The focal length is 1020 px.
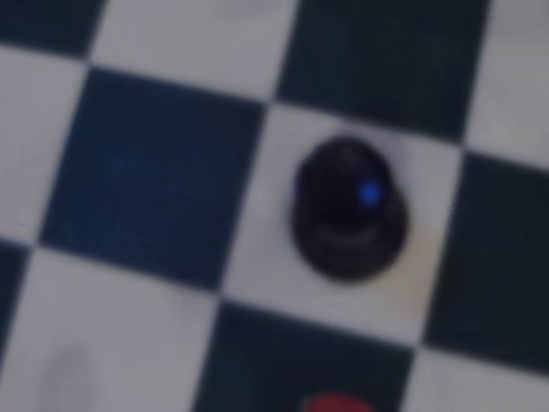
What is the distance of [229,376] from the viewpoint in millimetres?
181

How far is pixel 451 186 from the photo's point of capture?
0.183 meters

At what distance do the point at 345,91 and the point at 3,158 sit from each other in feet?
0.220

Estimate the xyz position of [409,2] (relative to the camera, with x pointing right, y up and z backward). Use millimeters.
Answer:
(26, 39, -191)

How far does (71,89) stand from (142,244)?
0.035 meters

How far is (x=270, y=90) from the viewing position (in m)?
0.191

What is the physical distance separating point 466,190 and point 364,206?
0.042 m

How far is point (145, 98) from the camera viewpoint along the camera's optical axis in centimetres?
19.3

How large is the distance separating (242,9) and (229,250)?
0.047 metres

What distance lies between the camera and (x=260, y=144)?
0.189m

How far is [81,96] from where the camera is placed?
0.194 metres

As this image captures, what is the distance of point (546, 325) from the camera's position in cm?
17.7

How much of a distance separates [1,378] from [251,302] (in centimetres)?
5.0

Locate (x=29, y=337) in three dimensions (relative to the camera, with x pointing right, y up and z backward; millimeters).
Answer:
(-46, -25, -185)

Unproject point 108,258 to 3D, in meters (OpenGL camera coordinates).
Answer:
(-0.031, -0.010, -0.187)

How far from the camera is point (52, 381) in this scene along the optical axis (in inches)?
7.22

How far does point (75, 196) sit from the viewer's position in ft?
0.624
